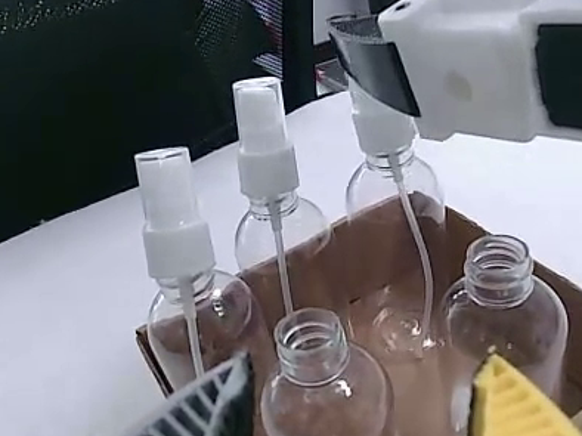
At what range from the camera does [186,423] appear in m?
0.100

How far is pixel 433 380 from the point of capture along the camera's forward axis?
0.980 feet

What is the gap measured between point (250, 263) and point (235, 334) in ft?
0.135

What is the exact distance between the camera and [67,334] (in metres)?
0.380

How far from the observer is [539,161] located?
1.413ft

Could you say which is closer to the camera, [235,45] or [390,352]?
[390,352]

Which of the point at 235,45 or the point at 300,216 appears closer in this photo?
the point at 300,216

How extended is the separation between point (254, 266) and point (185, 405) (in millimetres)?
160

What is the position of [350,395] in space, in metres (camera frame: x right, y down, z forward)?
(0.017, 0.050, 0.186)

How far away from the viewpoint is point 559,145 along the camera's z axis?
1.450 ft

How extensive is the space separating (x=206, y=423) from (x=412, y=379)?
0.216 m

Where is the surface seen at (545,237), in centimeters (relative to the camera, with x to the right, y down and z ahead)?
(14.3, 1.1, 37.1)

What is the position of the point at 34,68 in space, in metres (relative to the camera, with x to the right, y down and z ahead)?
(-0.212, -0.123, 0.561)

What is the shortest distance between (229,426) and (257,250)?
0.159m

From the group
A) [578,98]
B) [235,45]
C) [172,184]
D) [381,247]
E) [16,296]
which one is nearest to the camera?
[578,98]

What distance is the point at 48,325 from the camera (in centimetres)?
39.1

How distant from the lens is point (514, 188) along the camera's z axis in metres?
0.413

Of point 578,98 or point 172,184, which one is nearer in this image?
point 578,98

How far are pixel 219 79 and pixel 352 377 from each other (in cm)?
52.4

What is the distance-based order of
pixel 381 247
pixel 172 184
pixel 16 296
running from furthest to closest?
pixel 16 296 → pixel 381 247 → pixel 172 184

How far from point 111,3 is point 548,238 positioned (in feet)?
1.290

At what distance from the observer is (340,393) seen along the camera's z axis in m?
0.185

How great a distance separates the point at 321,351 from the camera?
18.1 centimetres
